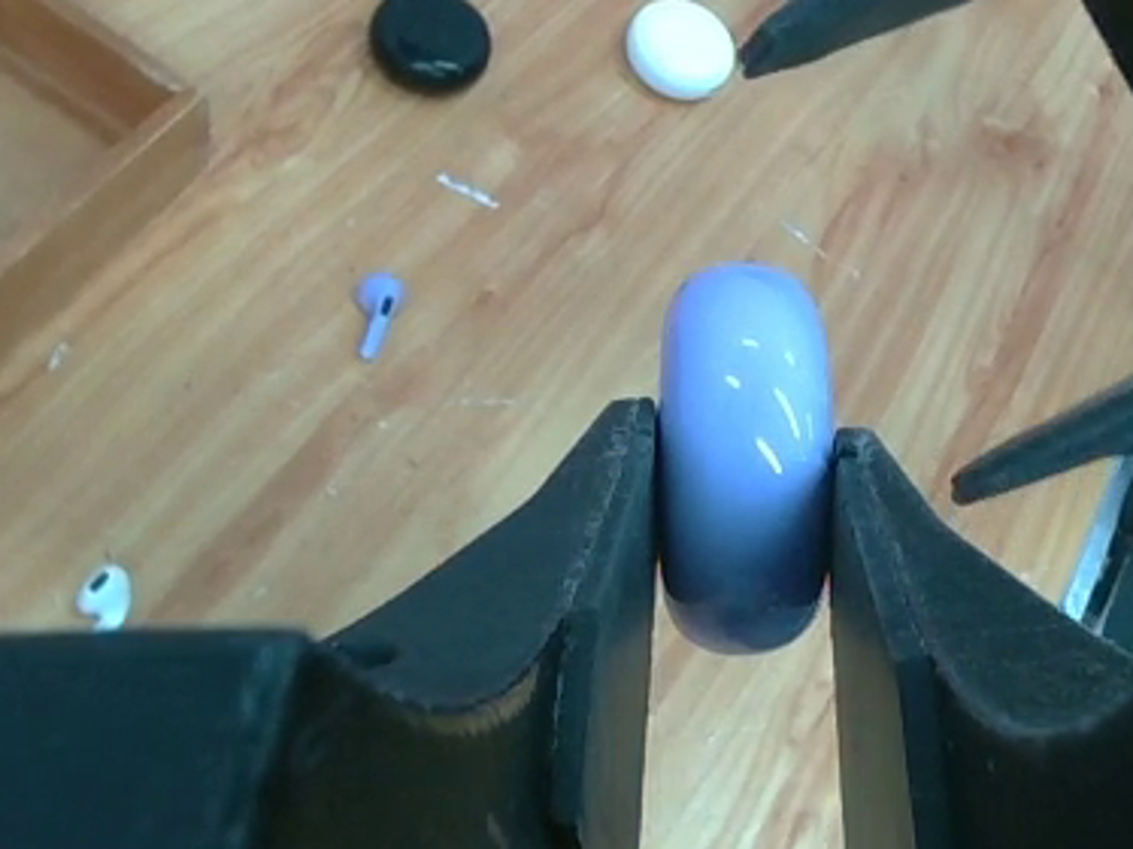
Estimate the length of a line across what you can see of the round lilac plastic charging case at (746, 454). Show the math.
Actual size: about 4.7 cm
Edges: (746, 262), (746, 653)
Size in pixels = 653 - 262 = 391 px
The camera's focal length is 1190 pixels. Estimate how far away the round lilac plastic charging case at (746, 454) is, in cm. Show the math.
Depth = focal length * actual size / size in pixels = 1190 * 4.7 / 391 = 14.3 cm
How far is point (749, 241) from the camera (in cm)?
51.3
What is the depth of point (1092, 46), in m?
0.67
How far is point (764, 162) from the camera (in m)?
0.54
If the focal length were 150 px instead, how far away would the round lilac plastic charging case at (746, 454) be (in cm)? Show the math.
Depth = focal length * actual size / size in pixels = 150 * 4.7 / 391 = 1.8 cm
